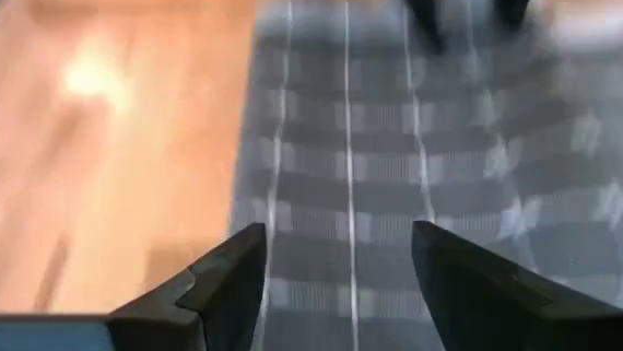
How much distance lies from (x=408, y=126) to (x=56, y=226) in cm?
19.4

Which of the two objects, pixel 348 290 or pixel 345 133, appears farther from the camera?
pixel 345 133

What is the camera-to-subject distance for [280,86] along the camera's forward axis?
0.215 meters

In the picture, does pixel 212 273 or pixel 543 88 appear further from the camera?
pixel 543 88

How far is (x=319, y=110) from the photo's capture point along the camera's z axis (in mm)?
199

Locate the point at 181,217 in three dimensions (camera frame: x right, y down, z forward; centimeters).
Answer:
(-6.6, 2.1, 17.9)

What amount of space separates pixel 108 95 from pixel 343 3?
0.174 metres

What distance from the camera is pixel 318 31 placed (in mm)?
239

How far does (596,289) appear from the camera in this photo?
139 mm

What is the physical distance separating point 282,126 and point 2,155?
176 mm

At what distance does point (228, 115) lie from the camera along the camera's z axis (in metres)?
0.212

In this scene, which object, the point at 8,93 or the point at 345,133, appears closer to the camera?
the point at 345,133

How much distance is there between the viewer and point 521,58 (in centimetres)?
20.4

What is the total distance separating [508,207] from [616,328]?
124 mm

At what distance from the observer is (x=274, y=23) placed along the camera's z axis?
0.251m

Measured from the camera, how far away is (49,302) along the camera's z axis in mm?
162

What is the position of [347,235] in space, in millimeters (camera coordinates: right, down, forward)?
(16, 27, 160)

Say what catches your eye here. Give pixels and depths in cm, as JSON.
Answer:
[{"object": "towel", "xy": [397, 172], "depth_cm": 17.5}]
